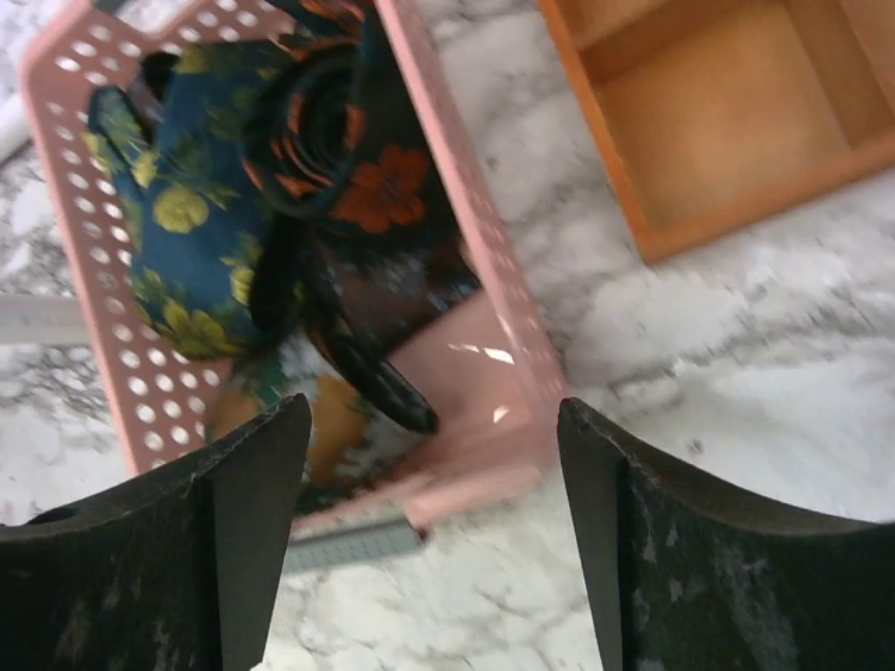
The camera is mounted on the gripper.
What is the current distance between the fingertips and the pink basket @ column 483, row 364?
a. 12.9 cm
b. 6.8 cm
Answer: a. 12.9 cm
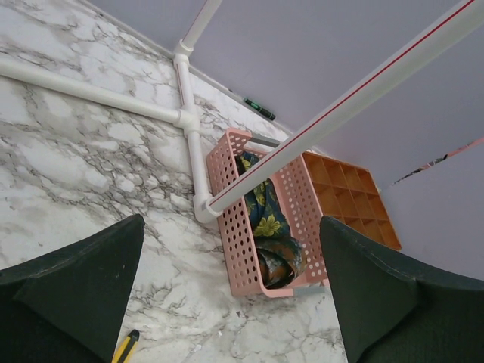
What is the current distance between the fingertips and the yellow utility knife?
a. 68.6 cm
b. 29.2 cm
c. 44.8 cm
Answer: b. 29.2 cm
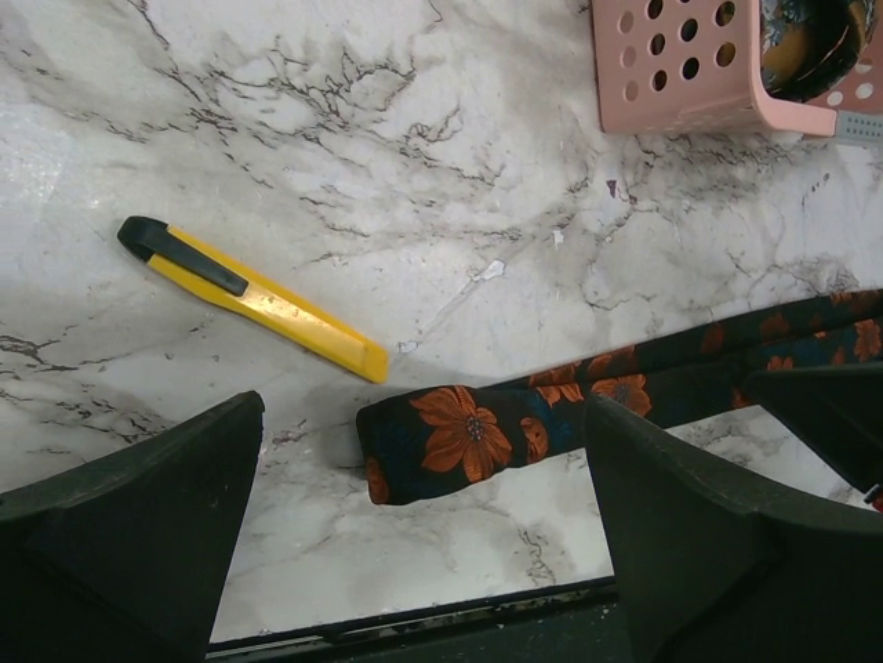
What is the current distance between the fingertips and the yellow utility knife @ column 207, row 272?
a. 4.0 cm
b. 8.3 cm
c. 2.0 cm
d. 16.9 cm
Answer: b. 8.3 cm
